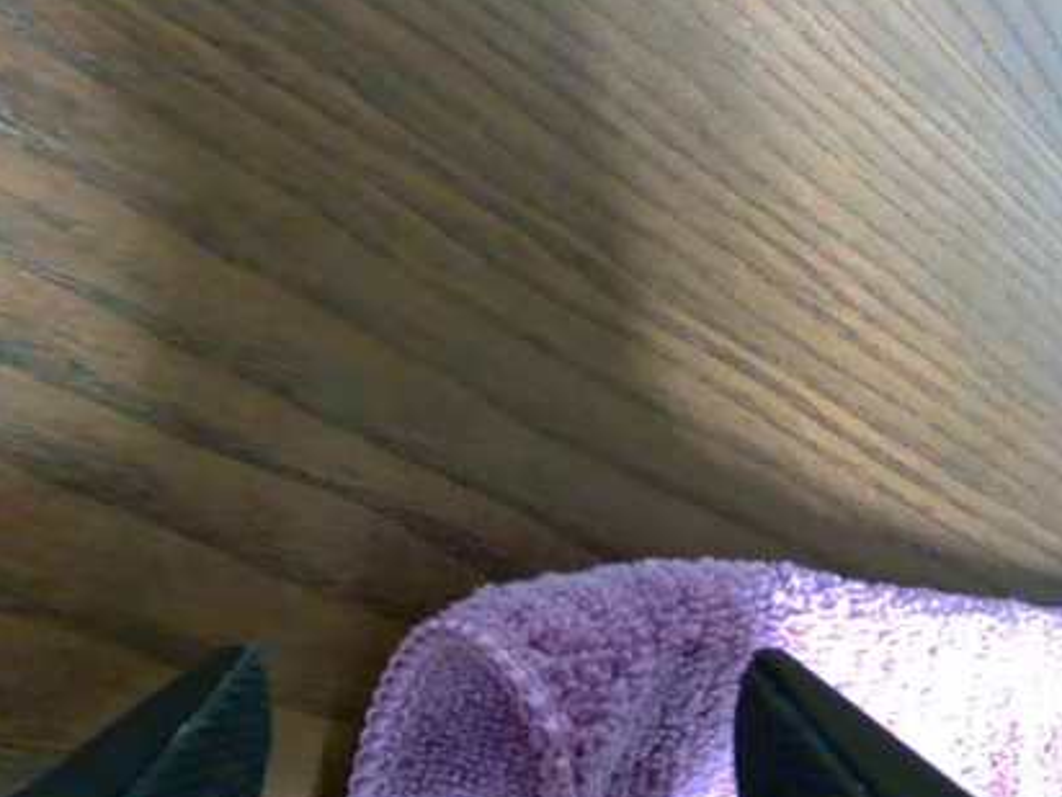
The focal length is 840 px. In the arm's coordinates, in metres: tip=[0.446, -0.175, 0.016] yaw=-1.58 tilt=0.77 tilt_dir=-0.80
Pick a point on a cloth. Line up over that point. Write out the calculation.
Cloth: pixel (547, 736)
Spot straight below the gripper: (485, 691)
Gap right in the picture: about 0.001 m
Gap up in the picture: about -0.002 m
Picture right, in the arm's axes = (cos(yaw), sin(yaw)) = (cos(-1.58), sin(-1.58)) = (-0.009, -1.000)
Picture up, in the arm's axes = (-sin(yaw), cos(yaw)) = (1.000, -0.009)
Move = gap right * picture right + gap up * picture up = 0.001 * (-0.009, -1.000) + (-0.002) * (1.000, -0.009) = (-0.002, -0.001) m
New position = tip + move = (0.446, -0.175) + (-0.002, -0.001) = (0.444, -0.176) m
Length of the move = sqrt((-0.002)^2 + (-0.001)^2) = 0.002 m
Already lined up (within 0.02 m)? 0.002 < 0.02, so yes
